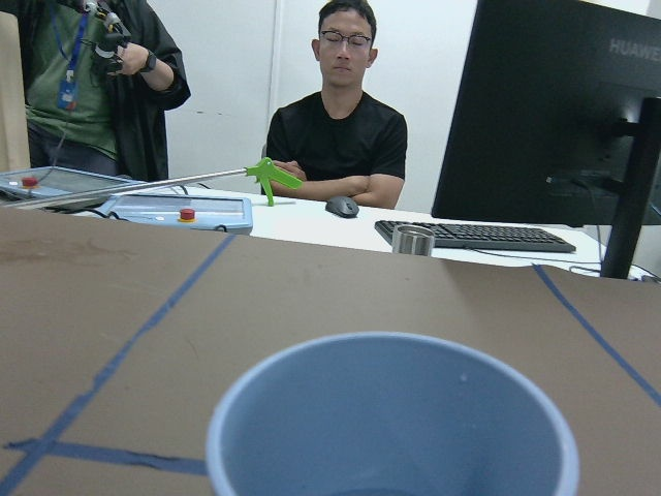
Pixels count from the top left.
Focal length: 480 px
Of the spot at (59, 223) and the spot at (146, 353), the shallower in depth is the spot at (146, 353).
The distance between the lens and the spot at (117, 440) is 26 centimetres.
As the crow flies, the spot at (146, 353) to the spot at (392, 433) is 24 centimetres.
